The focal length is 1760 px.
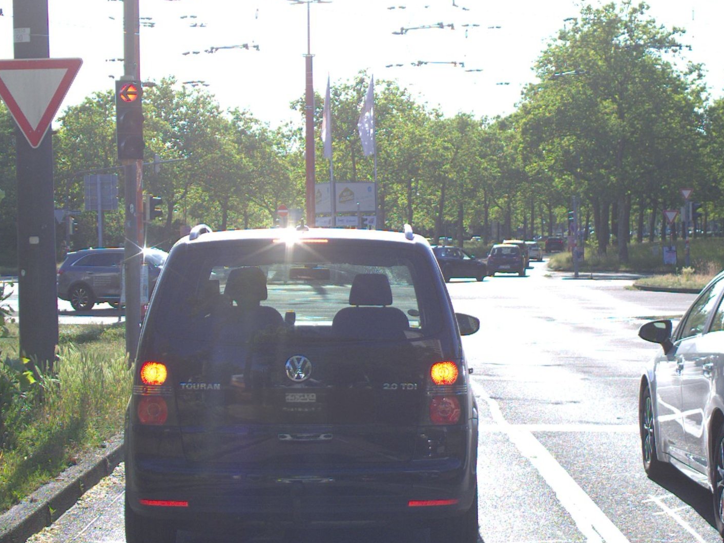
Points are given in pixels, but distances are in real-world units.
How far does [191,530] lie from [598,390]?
1150cm

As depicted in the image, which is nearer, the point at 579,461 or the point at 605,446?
the point at 579,461

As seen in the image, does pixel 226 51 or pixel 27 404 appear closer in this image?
pixel 27 404

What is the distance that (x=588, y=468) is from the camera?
1235 centimetres

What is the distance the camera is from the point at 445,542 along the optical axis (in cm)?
857

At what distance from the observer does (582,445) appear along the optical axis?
13.8 meters

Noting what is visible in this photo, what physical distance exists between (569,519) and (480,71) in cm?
2940

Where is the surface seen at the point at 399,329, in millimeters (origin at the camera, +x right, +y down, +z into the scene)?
(178, 268, 8182)

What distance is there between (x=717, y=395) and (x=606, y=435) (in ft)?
16.8

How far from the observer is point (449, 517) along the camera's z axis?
800cm

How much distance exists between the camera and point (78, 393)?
1358 cm

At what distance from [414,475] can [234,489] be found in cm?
81

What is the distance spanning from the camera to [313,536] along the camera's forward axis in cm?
838

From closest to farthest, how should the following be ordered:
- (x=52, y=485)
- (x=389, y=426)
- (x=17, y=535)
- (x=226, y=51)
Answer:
(x=389, y=426) < (x=17, y=535) < (x=52, y=485) < (x=226, y=51)

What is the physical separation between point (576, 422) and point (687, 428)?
198 inches

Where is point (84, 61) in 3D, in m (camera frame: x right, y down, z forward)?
(-2.29, -1.73, 14.52)

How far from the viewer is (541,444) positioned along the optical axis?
1382 cm

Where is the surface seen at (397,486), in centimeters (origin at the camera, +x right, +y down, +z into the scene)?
(16, 97, 799)

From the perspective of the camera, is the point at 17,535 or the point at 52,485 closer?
the point at 17,535

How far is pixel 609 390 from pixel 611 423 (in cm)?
382

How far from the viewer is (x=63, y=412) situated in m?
13.6

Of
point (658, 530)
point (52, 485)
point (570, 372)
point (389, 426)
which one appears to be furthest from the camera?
point (570, 372)

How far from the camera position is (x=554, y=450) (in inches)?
529
